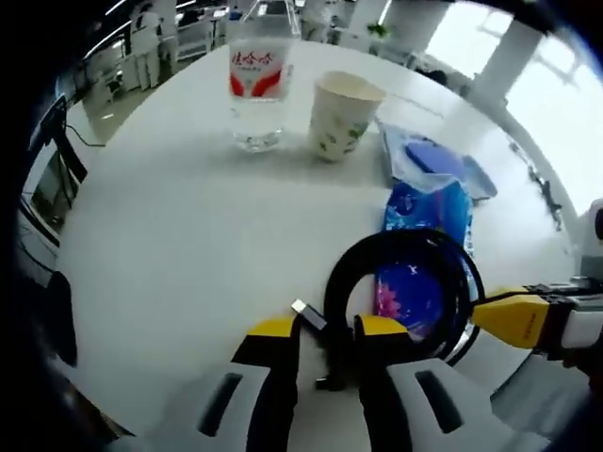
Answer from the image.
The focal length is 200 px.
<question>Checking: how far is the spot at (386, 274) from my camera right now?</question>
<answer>14.2 centimeters</answer>
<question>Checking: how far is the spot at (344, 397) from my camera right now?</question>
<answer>10.3 centimeters</answer>
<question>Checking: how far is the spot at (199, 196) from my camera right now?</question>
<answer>15.2 centimeters</answer>
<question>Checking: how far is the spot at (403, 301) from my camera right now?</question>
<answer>13.0 centimeters</answer>
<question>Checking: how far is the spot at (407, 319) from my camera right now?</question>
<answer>12.1 centimeters</answer>
